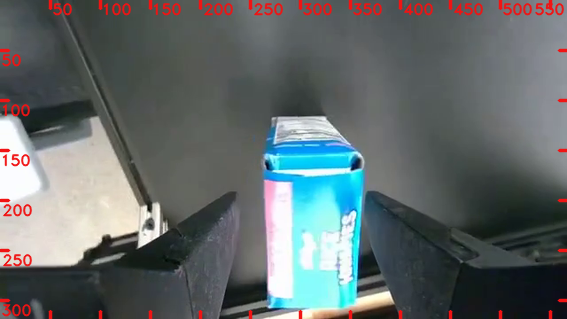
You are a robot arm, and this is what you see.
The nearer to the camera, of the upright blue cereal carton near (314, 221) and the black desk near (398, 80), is the upright blue cereal carton.
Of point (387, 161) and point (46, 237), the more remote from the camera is point (46, 237).
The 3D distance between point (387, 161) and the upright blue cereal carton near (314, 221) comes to 5.5 in.
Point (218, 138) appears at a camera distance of 9.1 in.
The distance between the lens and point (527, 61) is 8.2 in.
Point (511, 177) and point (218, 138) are 9.5 in apart.
